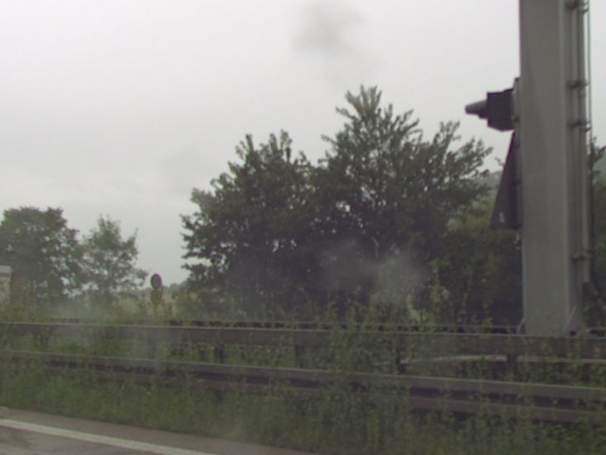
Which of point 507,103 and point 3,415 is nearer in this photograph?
point 507,103

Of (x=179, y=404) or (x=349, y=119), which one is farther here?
(x=349, y=119)

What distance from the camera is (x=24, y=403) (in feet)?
39.3

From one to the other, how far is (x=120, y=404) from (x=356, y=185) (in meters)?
27.5

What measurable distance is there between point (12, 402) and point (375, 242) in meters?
28.1

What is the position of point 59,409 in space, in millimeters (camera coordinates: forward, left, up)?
(11424, 3210, -2337)

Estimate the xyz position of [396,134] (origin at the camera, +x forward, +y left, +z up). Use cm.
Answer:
(3993, -425, 411)

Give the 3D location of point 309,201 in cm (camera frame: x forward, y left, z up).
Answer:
(4123, -34, 118)

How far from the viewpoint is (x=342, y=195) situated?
38434 mm

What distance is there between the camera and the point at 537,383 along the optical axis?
731 centimetres

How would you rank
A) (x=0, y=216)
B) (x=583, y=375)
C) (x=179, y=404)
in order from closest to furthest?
(x=583, y=375)
(x=179, y=404)
(x=0, y=216)

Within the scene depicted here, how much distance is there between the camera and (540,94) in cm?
896

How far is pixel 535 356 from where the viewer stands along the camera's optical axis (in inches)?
307

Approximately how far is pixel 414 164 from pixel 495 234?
5.40 metres

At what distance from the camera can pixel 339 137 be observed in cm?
4062

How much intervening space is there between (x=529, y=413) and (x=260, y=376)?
11.2ft

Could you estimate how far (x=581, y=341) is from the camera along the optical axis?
739cm

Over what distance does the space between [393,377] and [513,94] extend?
3198 mm

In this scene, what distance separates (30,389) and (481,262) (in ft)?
82.1

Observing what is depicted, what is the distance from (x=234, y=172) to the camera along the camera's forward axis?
4346cm

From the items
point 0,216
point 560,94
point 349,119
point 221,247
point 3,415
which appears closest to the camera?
point 560,94

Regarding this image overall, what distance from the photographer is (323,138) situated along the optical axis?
1592 inches

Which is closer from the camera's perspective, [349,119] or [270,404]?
[270,404]
